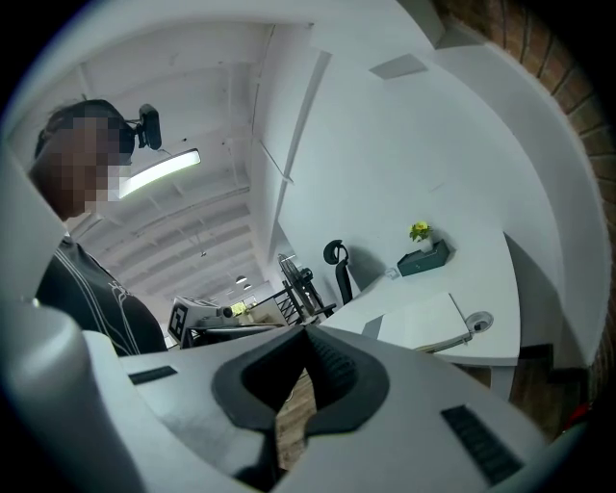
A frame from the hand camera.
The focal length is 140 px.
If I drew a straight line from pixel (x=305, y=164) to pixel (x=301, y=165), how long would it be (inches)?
2.6 inches
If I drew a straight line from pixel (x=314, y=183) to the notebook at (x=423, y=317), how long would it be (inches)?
48.4 inches
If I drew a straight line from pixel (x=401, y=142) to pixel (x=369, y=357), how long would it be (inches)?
33.3 inches
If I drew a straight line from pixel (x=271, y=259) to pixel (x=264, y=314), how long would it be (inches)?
73.2 inches
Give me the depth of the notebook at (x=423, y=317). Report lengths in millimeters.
314 millimeters
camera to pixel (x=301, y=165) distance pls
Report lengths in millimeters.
1270 millimeters
